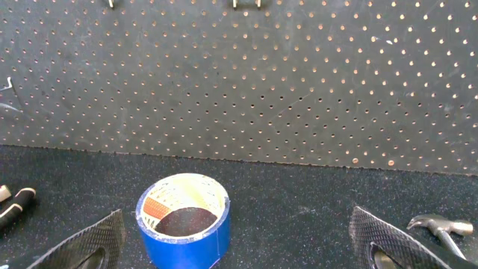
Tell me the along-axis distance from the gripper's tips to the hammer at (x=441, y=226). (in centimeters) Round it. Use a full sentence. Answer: The forward distance from the fingertips along the approach axis to the hammer at (x=441, y=226) is 12 centimeters.
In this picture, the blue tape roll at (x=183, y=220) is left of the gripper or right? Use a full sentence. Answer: To reach the blue tape roll at (x=183, y=220), the hand has to go left.
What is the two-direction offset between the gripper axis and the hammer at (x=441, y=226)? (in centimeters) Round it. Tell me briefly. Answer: You'd move 22 centimeters right and 14 centimeters down.
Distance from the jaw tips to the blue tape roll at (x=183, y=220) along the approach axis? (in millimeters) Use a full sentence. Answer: Along where the gripper points, the separation between its tips and the blue tape roll at (x=183, y=220) is 130 millimeters.
